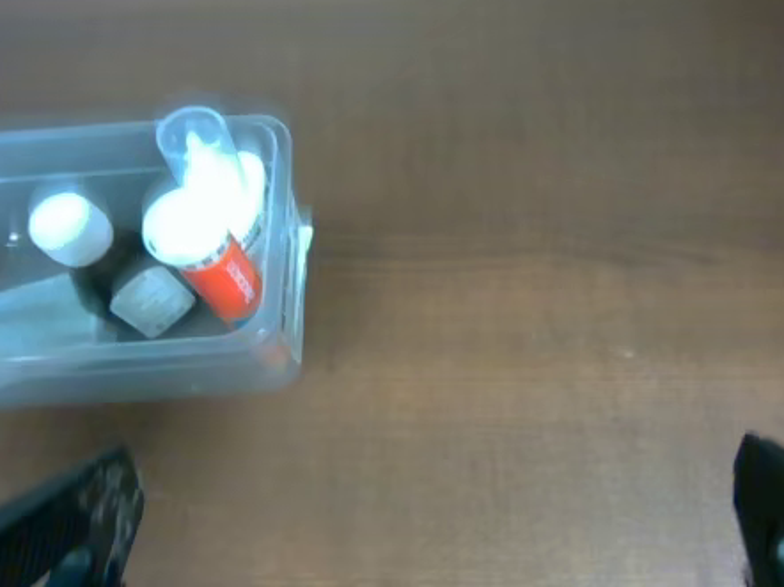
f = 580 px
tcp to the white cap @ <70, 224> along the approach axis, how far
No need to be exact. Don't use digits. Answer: Seventeen centimetres
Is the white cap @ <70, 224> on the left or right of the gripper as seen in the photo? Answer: Left
